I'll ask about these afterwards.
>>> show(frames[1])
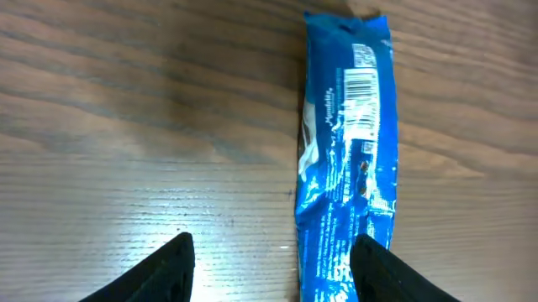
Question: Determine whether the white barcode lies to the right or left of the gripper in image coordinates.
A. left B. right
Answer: B

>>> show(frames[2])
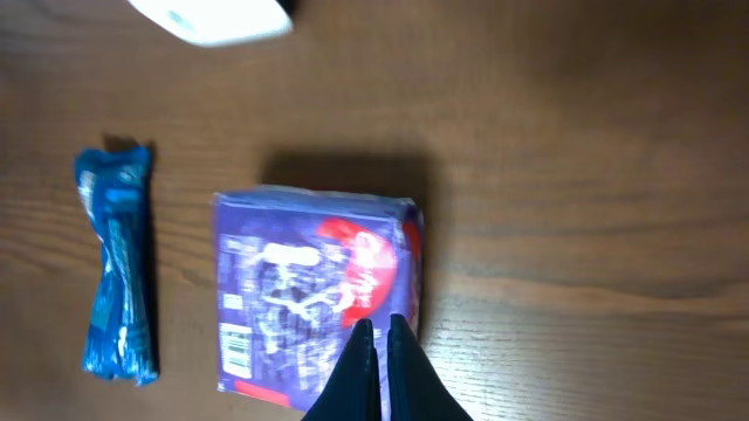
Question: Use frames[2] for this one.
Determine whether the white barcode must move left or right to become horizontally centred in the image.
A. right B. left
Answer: A

